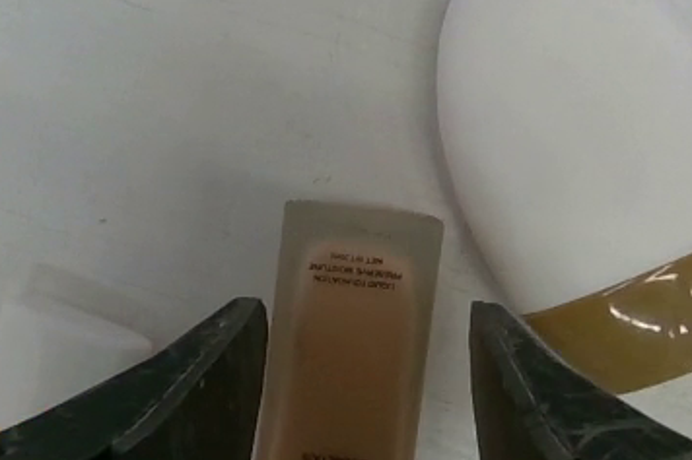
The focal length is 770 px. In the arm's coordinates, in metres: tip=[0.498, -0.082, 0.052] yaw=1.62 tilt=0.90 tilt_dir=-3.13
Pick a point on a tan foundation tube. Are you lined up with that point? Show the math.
Tan foundation tube: pixel (356, 268)
Going straight down, the gripper lands at: (364, 318)
Gap right in the picture ≈ -0.002 m
Gap up in the picture ≈ 0.010 m
Picture right, in the arm's axes = (cos(yaw), sin(yaw)) = (cos(1.62), sin(1.62)) = (-0.049, 0.999)
Picture up, in the arm's axes = (-sin(yaw), cos(yaw)) = (-0.999, -0.049)
Move = gap right * picture right + gap up * picture up = -0.002 * (-0.049, 0.999) + 0.010 * (-0.999, -0.049) = (-0.010, -0.002) m
Target = tip + move = (0.498, -0.082) + (-0.010, -0.002) = (0.488, -0.084) m
Distance to move = sqrt((-0.010)^2 + (-0.002)^2) = 0.010 m
Lined up (within 0.02 m)? 0.010 < 0.02, so yes
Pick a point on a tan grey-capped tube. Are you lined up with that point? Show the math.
Tan grey-capped tube: pixel (597, 162)
Going straight down, the gripper lands at: (364, 318)
Gap right in the picture ≈ 0.048 m
Gap up in the picture ≈ 0.031 m
Picture right, in the arm's axes = (cos(yaw), sin(yaw)) = (cos(1.62), sin(1.62)) = (-0.049, 0.999)
Picture up, in the arm's axes = (-sin(yaw), cos(yaw)) = (-0.999, -0.049)
Move = gap right * picture right + gap up * picture up = 0.048 * (-0.049, 0.999) + 0.031 * (-0.999, -0.049) = (-0.033, 0.046) m
Target = tip + move = (0.498, -0.082) + (-0.033, 0.046) = (0.465, -0.036) m
Distance to move = sqrt((-0.033)^2 + 0.046^2) = 0.057 m
Lined up (within 0.02 m)? 0.057 >= 0.02, so no
